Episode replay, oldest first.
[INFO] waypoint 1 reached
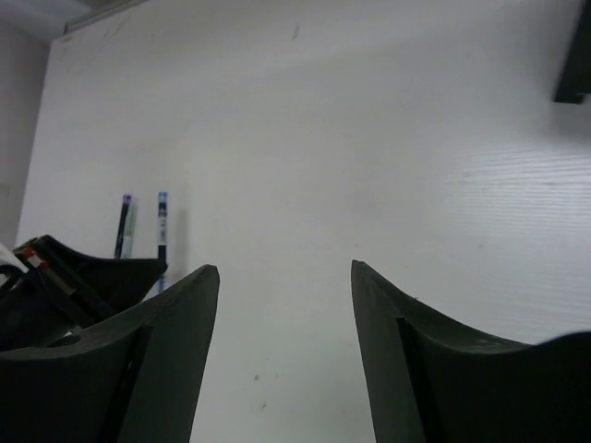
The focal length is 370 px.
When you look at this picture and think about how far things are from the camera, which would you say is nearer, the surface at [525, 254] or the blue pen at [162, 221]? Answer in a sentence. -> The surface at [525, 254] is closest.
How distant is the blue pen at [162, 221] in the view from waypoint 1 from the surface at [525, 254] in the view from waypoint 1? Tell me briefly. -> Roughly 37.4 cm in a straight line.
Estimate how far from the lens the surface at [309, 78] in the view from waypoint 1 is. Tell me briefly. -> Somewhere near 37.8 cm.
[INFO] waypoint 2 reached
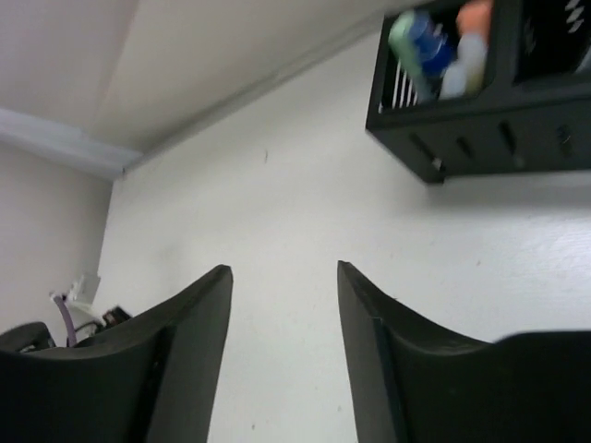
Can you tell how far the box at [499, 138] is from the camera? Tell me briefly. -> Maybe 25.4 cm.
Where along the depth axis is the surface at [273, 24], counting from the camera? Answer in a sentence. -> That's 51.7 cm.
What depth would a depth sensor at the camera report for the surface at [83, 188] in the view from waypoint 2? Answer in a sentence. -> The camera is 92.8 cm from the surface at [83, 188] in the view from waypoint 2.
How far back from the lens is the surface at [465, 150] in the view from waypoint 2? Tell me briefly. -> 28.3 cm.
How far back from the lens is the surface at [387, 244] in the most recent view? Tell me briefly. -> Depth: 38.9 cm.
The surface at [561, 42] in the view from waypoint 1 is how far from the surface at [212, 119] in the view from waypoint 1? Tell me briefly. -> approx 34.3 cm
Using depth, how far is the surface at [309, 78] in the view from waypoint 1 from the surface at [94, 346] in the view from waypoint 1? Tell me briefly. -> approx 36.0 cm
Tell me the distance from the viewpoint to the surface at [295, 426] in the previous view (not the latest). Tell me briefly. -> Close to 33.4 cm.
